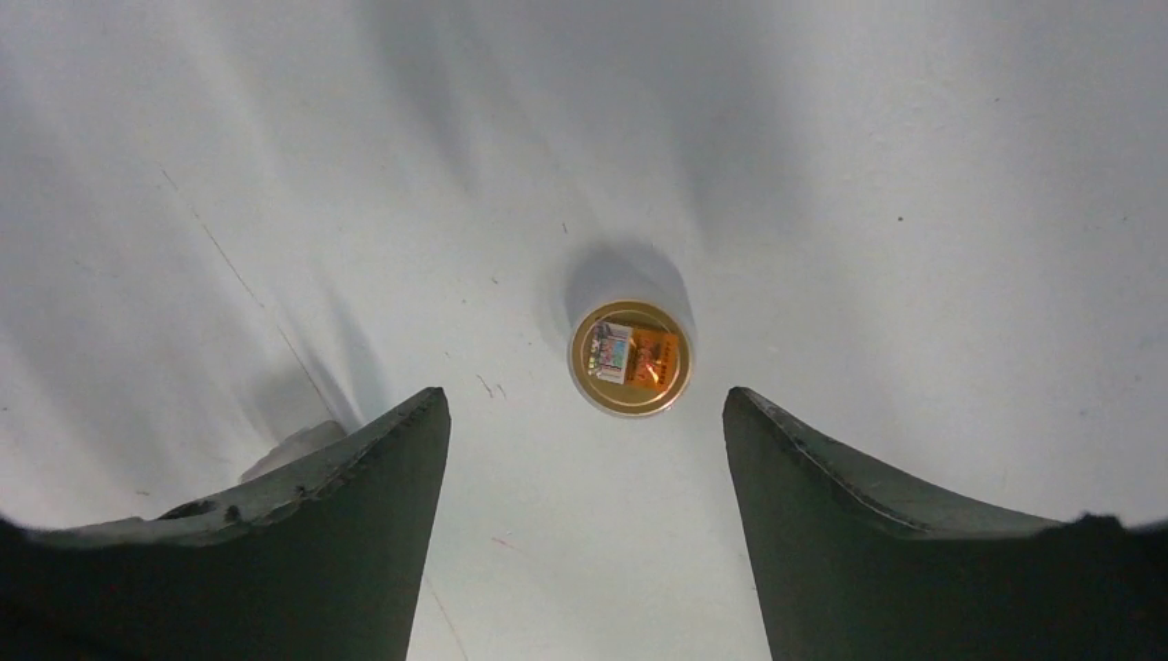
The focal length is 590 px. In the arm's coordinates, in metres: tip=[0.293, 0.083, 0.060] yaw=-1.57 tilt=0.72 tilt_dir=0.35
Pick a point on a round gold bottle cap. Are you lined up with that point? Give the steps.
Round gold bottle cap: at (631, 358)
Where the gripper would land if lowered straight down: (617, 368)
Offset right in the image ≈ 0.004 m
Offset up in the image ≈ 0.003 m
Image right, in the arm's axes = (cos(yaw), sin(yaw)) = (cos(-1.57), sin(-1.57)) = (0.001, -1.000)
Image up, in the arm's axes = (-sin(yaw), cos(yaw)) = (1.000, 0.001)
Move = offset right · image right + offset up · image up = 0.004 · (0.001, -1.000) + 0.003 · (1.000, 0.001) = (0.003, -0.004) m
Goal = tip + move = (0.293, 0.083) + (0.003, -0.004) = (0.296, 0.079) m
Length of the move = √(0.003² + (-0.004)²) = 0.005 m
Lined up (within 0.02 m)? 0.005 < 0.02, so yes
